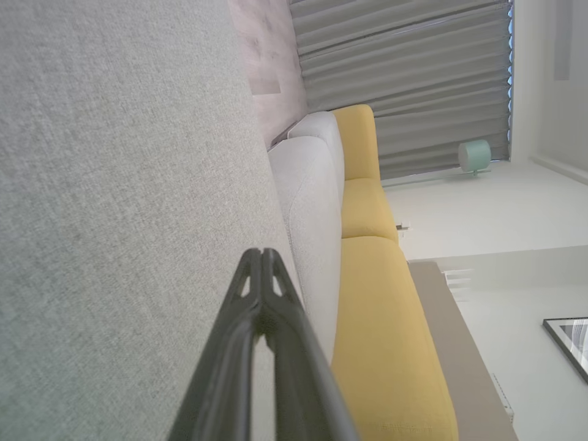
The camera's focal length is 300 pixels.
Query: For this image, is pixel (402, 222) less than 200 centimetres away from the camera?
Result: no
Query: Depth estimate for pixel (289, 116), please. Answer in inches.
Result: 95.3 inches
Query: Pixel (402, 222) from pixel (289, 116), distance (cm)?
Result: 125.8 centimetres
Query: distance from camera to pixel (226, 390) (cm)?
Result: 5.5 centimetres
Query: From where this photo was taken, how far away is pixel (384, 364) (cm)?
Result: 92.2 centimetres
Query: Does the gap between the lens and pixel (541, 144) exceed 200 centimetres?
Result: yes
